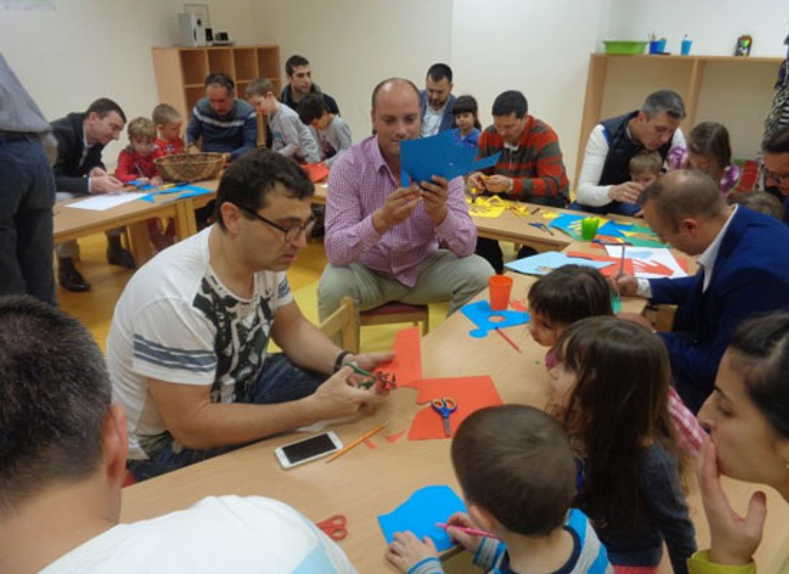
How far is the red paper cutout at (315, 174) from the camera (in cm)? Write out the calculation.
Endpoints: (303, 169), (328, 169)
Real size ~ 18.5 cm
Apparent size = 328 - 303 = 25 px
Focal length ~ 560 px
Depth = focal length * real size / apparent size = 560 * 18.5 / 25 = 414.4 cm
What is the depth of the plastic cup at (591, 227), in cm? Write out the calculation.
Endpoints: (590, 216), (590, 241)
Real size ~ 11.6 cm
Apparent size = 241 - 216 = 25 px
Depth = focal length * real size / apparent size = 560 * 11.6 / 25 = 259.8 cm
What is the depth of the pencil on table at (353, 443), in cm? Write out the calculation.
Endpoints: (326, 460), (385, 425)
Real size ~ 16.0 cm
Apparent size = sqrt((385 - 326)**2 + (460 - 425)**2) = 69 px
Depth = focal length * real size / apparent size = 560 * 16.0 / 69 = 129.9 cm
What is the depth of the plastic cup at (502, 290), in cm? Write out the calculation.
Endpoints: (502, 274), (496, 310)
Real size ~ 12.8 cm
Apparent size = sqrt((502 - 496)**2 + (310 - 274)**2) = 36 px
Depth = focal length * real size / apparent size = 560 * 12.8 / 36 = 199.1 cm
